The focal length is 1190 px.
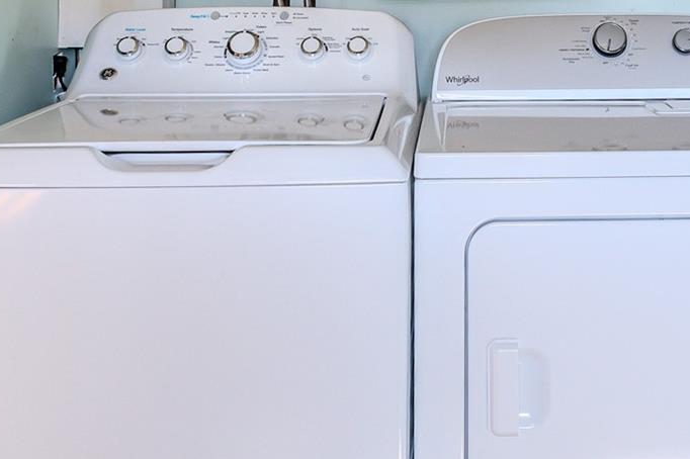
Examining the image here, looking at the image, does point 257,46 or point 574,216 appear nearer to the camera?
point 574,216

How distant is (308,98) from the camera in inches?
88.1

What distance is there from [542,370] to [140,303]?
0.59 meters

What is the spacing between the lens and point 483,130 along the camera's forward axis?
6.39ft

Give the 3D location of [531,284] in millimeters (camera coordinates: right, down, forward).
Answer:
(272, 81, 1719)

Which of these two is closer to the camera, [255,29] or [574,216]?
[574,216]

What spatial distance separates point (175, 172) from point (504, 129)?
0.56 m

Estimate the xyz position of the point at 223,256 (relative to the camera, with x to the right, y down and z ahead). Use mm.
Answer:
(-171, 37, 1735)

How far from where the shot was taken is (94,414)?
70.0 inches

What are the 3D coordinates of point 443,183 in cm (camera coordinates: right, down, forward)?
(14, -7, 172)

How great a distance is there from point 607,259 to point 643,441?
0.27 m

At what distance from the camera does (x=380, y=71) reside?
7.57ft

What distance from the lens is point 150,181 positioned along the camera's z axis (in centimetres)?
173

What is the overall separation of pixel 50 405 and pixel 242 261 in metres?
0.35

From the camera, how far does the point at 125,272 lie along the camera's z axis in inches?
68.9

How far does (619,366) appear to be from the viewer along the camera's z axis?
67.7 inches

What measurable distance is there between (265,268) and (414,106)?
696mm

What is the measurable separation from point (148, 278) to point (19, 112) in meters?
0.99

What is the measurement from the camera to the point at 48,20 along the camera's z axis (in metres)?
2.68

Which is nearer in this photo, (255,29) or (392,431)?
(392,431)

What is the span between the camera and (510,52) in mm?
2311
